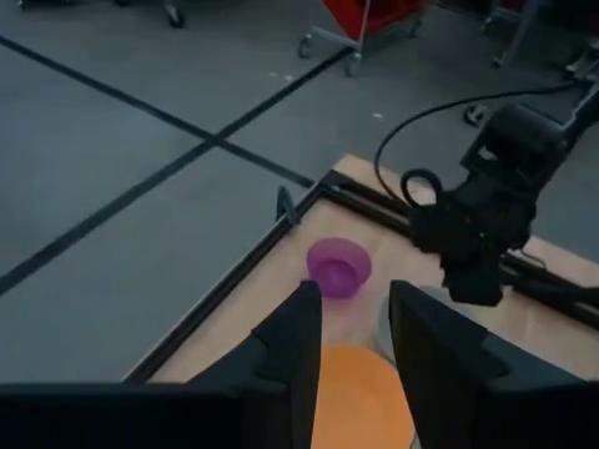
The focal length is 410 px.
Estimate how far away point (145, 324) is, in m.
1.455
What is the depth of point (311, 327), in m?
0.079
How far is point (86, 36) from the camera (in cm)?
293.9
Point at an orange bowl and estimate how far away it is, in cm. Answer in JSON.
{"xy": [362, 417], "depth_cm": 56.7}
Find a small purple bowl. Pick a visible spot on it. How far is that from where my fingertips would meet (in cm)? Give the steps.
Where the fingertips would meet: at (360, 298), depth ≈ 11.0 cm
Small purple bowl: at (337, 260), depth ≈ 78.6 cm
Ahead = object depth − fingertip depth = 78.6 − 11.0 = 67.6 cm
Right of the fingertips ≈ 1.9 cm
Down from the fingertips ≈ 4.3 cm
Total distance = √(ahead² + right² + down²) = √(67.6² + 1.9² + 4.3²) = 67.8 cm
